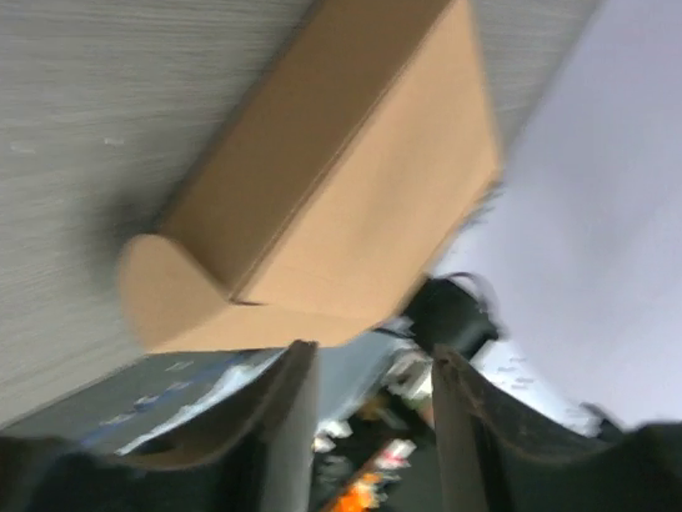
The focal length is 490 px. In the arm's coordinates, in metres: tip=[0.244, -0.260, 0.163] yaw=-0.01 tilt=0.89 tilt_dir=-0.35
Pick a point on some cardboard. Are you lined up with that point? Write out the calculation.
Cardboard: pixel (310, 224)
Going straight down, the gripper lands at: (84, 106)
Error right in the image ~ 0.044 m
Error up in the image ~ -0.071 m
Image right, in the arm's axes = (cos(yaw), sin(yaw)) = (cos(-0.01), sin(-0.01)) = (1.000, -0.010)
Image up, in the arm's axes = (-sin(yaw), cos(yaw)) = (0.010, 1.000)
Move = error right * image right + error up * image up = 0.044 * (1.000, -0.010) + (-0.071) * (0.010, 1.000) = (0.043, -0.071) m
New position = tip + move = (0.244, -0.260) + (0.043, -0.071) = (0.287, -0.331) m
Distance to move = sqrt(0.043**2 + (-0.071)**2) = 0.083 m
Lined up (within 0.02 m)? 0.083 >= 0.02, so no
